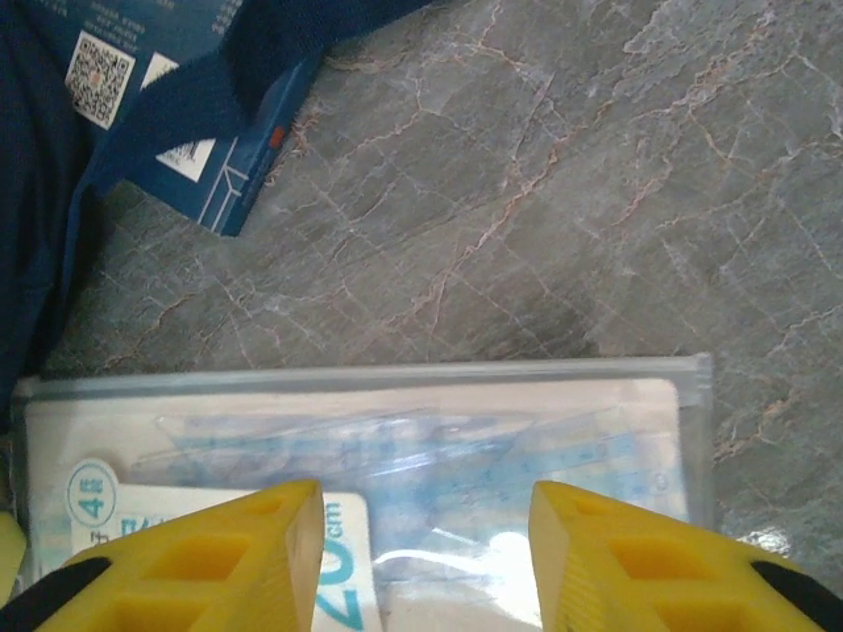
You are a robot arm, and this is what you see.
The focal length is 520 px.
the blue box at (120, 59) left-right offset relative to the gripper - 10 centimetres to the left
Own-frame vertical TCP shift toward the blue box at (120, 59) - up
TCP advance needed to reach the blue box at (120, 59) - 12 centimetres
